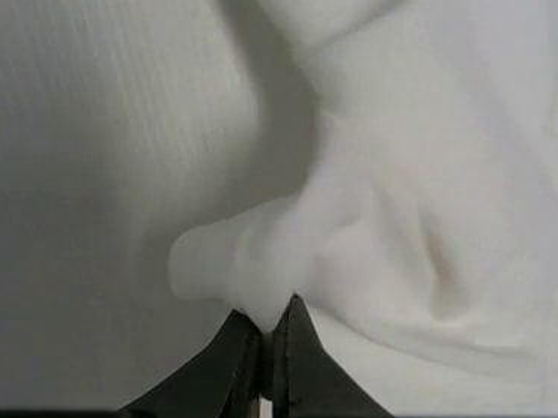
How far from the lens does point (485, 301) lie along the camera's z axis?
0.183 metres

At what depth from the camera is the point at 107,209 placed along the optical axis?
0.554 ft

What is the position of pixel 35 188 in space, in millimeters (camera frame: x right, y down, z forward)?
(-67, -5, 165)

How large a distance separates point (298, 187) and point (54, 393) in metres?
0.096

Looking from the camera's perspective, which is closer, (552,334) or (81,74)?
(81,74)

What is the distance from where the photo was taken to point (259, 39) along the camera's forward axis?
0.166 metres

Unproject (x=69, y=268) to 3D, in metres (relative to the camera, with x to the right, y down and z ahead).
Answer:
(-0.060, 0.017, 0.170)

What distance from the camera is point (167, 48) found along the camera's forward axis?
163 mm

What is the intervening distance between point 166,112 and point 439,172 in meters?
0.081

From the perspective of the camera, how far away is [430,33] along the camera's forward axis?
0.539ft

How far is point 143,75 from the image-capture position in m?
0.164

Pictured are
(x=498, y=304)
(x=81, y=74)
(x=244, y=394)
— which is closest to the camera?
(x=244, y=394)

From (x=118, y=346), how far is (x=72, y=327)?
0.047ft

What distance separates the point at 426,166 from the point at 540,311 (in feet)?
0.216

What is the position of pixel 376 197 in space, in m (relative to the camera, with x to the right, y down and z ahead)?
(0.028, -0.003, 0.171)

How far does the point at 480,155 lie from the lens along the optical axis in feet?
0.574

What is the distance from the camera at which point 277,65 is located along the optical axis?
0.550 feet

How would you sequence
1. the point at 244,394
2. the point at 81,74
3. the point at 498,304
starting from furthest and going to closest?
the point at 498,304
the point at 81,74
the point at 244,394

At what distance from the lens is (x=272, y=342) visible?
109mm

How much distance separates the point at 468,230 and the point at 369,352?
0.160 ft

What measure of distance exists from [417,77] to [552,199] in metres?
0.061

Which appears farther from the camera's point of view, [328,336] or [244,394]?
[328,336]
